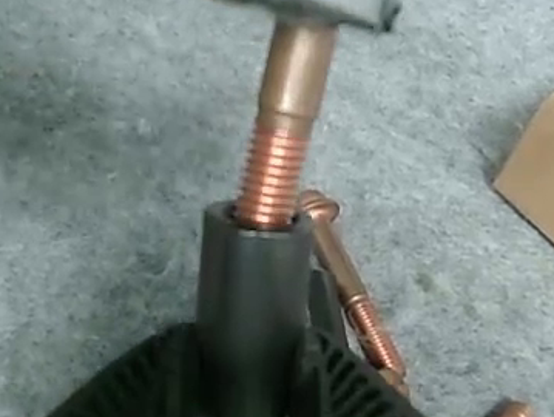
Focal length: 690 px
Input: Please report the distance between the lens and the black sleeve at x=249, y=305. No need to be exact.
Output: Approximately 11 cm.
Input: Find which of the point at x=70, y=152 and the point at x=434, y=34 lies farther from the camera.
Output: Probably the point at x=434, y=34.
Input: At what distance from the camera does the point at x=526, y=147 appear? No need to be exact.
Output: Around 27 cm.
